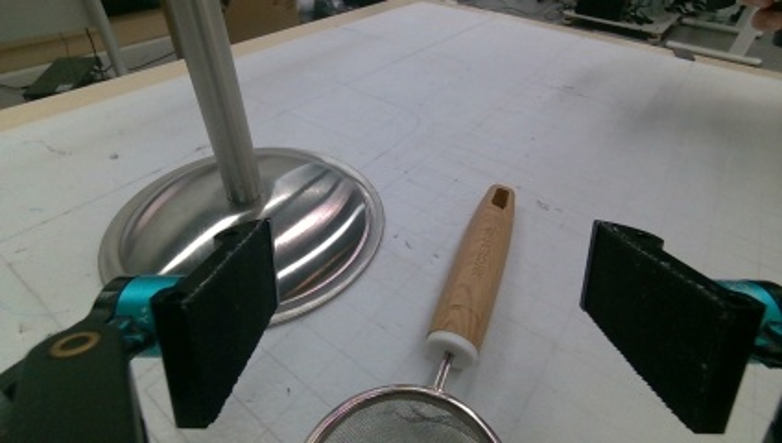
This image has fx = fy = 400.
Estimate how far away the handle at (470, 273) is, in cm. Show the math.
Physical size: about 2.2 cm
Edge pixels: (451, 267), (499, 283)
Size in pixels = sqrt((499 - 451)^2 + (283 - 267)^2) = 51 px
Depth = focal length * physical size / size in pixels = 400 * 2.2 / 51 = 17.3 cm
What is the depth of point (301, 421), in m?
0.145
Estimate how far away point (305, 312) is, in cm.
18.1
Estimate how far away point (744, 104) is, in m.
0.379
